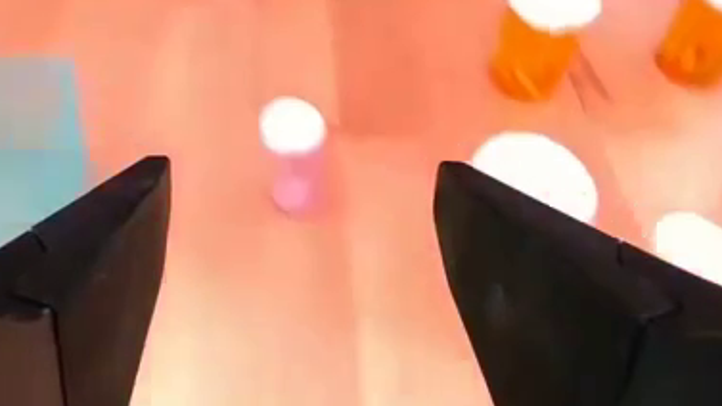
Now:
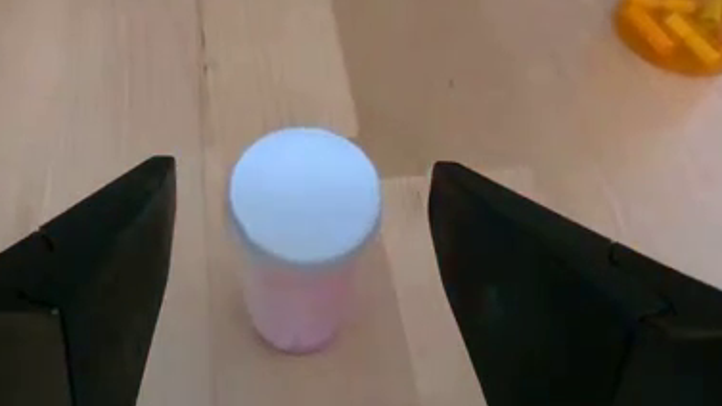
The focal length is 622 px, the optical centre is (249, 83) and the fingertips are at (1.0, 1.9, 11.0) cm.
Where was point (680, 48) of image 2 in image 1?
[519, 86]
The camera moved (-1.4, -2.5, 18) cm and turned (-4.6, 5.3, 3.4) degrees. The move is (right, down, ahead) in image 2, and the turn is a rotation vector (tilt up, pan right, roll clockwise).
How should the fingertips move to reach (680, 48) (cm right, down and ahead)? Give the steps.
Same point in image 1: (519, 86)
Lens distortion: small
With the camera's turn undone = (519, 86) rotated by (4.6, -5.3, -3.4) degrees = (452, 23)
Shift in x = 452 - 680 = -228 px
Pixels from centre = 452 - 249 = 203 px
Depth = (focal length * move right - pixels from centre * move ahead) / shift = (622 * (-1.4) - 203 * 18) / (-228) = (-870.8 - 3654) / (-228) = -4524.8 / (-228) = 19.8 cm
Right of the camera ≈ 13.9 cm
Down from the camera ≈ -1.1 cm
From the fingertips = (right, down, depth) - fingertips = (13.9, -1.1, 19.8) - (1.0, 1.9, 11.0) = (12.9, -3.0, 8.8) cm
Would closing now pinch that exact spot? no
